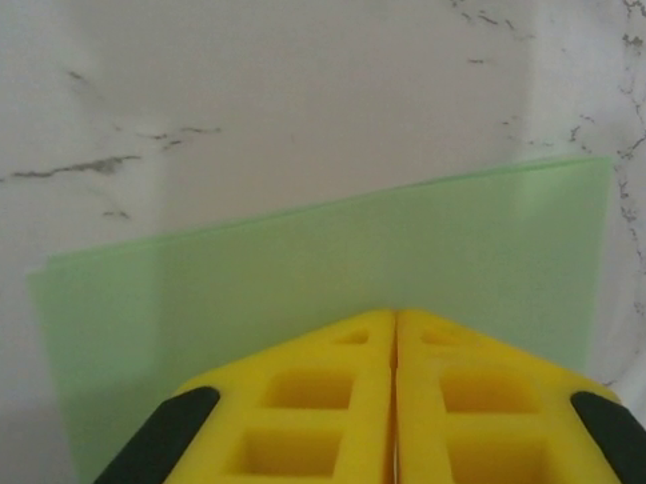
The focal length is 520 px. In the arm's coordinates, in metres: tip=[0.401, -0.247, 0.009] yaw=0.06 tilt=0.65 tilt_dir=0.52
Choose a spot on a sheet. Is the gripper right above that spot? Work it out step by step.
Sheet: at (365, 243)
Spot straight below the gripper: (394, 336)
Error right in the picture ≈ -0.007 m
Error up in the picture ≈ 0.020 m
Picture right, in the arm's axes = (cos(yaw), sin(yaw)) = (cos(0.06), sin(0.06)) = (0.998, 0.060)
Picture up, in the arm's axes = (-sin(yaw), cos(yaw)) = (-0.060, 0.998)
Move = error right × picture right + error up × picture up = -0.007 × (0.998, 0.060) + 0.020 × (-0.060, 0.998) = (-0.008, 0.020) m
Goal = tip + move = (0.401, -0.247) + (-0.008, 0.020) = (0.393, -0.227) m
Length of the move = √((-0.008)² + 0.020²) = 0.022 m
Lined up (within 0.02 m)? 0.022 ≥ 0.02, so no
